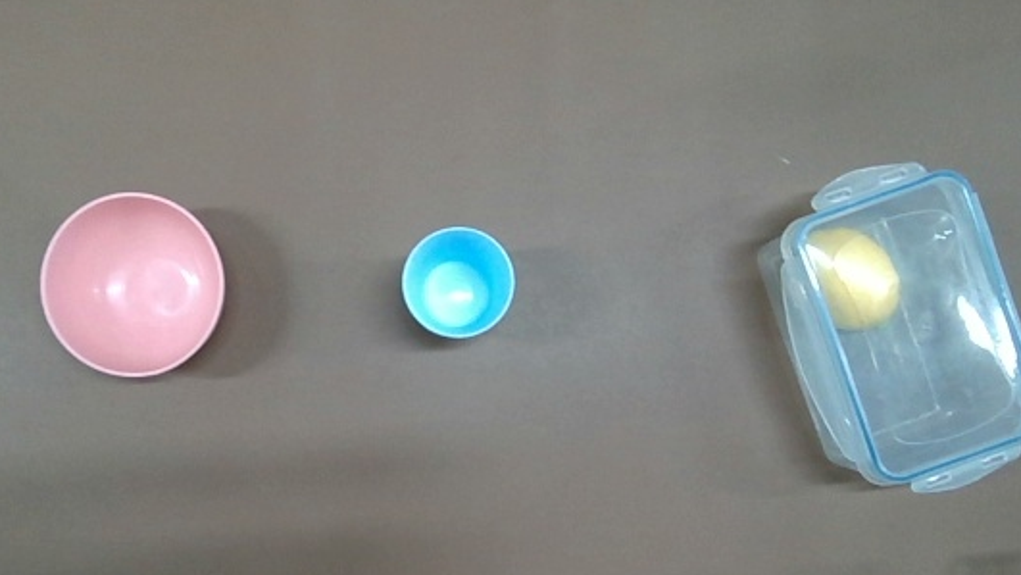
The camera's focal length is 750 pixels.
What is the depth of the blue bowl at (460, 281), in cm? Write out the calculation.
Physical size: about 8.4 cm
Opposite edges: (458, 227), (458, 337)
Apparent size = 337 - 227 = 110 px
Depth = focal length * physical size / apparent size = 750 * 8.4 / 110 = 57.3 cm
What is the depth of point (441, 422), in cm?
59.7
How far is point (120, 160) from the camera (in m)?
0.596
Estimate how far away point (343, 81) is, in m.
0.594
